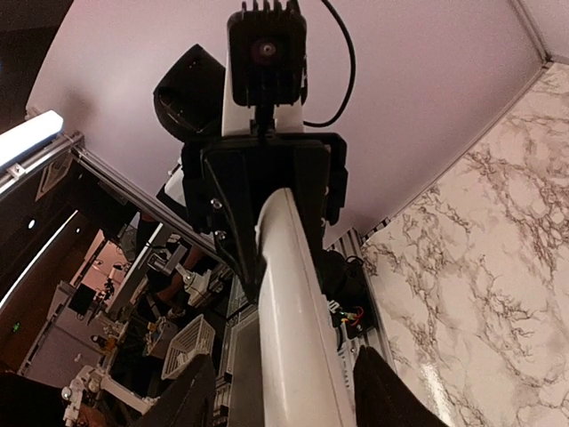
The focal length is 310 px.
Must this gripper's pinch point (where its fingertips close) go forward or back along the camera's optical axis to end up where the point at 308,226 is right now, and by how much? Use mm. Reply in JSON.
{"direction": "forward", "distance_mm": 45}

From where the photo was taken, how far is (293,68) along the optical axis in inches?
5.33

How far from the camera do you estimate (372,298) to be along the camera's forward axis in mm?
597

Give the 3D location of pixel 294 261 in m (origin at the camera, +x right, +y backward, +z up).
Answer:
(0.006, -0.106, -0.017)

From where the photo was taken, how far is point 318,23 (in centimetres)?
54.8

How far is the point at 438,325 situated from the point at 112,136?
2.630 feet

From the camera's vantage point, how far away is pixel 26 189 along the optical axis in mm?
3018

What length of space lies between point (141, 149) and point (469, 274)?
745 mm

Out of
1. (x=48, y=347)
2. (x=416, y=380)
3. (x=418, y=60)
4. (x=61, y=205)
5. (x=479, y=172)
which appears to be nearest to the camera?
(x=416, y=380)

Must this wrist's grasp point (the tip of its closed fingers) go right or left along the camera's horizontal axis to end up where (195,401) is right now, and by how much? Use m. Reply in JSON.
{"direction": "left", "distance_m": 0.026}

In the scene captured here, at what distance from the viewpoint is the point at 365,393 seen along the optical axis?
84 mm

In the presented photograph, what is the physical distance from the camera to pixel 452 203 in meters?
0.57

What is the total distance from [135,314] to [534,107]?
3.56 m

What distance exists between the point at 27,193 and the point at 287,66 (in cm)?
440.6

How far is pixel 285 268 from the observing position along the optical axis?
10.3cm

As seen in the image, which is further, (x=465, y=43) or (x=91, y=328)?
(x=91, y=328)

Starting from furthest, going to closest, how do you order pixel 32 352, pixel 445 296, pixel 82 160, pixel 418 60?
pixel 32 352
pixel 82 160
pixel 418 60
pixel 445 296

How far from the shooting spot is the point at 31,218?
3401mm

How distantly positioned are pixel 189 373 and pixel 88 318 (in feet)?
11.92

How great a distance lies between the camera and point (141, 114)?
64.2 centimetres

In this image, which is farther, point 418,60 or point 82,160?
point 82,160

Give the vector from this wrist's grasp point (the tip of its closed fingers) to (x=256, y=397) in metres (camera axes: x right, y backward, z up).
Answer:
(-0.055, -0.573, -0.410)

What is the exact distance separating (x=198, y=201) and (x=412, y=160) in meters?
0.65

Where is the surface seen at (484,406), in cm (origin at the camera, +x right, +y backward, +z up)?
(27.6, -28.7, -26.2)

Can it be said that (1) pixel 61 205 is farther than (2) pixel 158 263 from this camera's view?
Yes

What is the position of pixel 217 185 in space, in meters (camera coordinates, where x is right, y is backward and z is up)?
(-0.029, -0.146, 0.012)

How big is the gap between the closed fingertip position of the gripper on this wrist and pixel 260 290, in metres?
0.03
